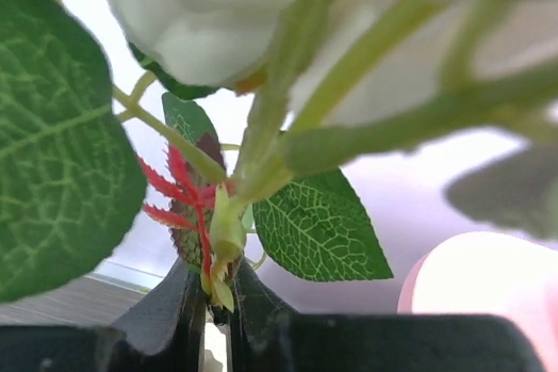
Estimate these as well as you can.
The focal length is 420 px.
Relative to the end effector, the stem at (491, 0) falls on the right.
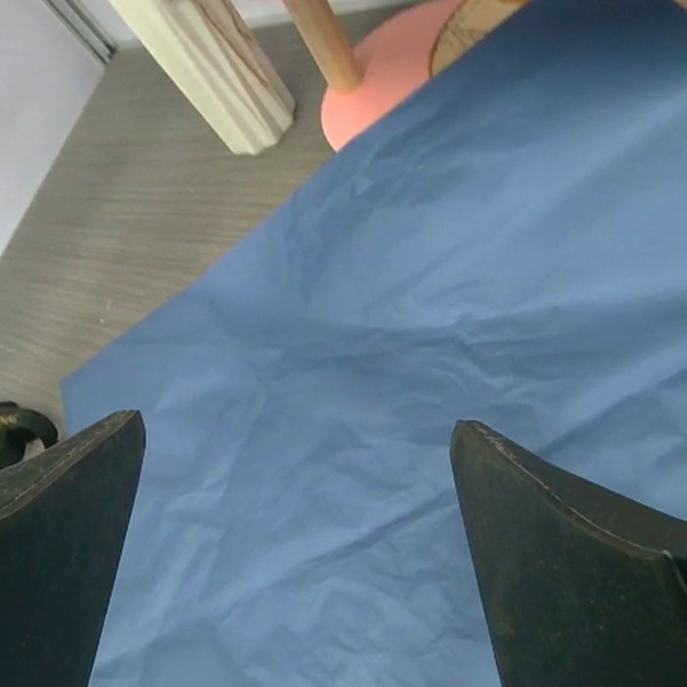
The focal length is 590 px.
Relative to the end effector, the sheet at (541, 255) falls on the right.
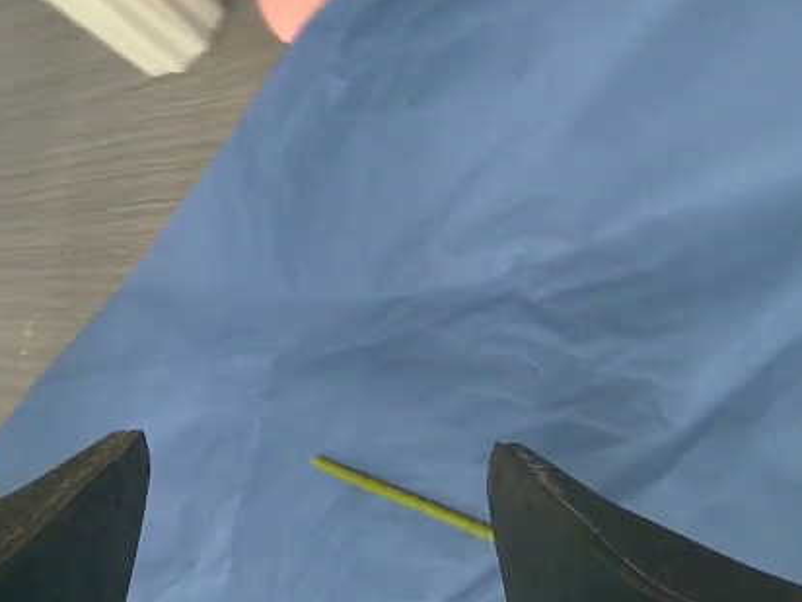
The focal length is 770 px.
Relative to the end effector, the sheet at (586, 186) falls on the right.
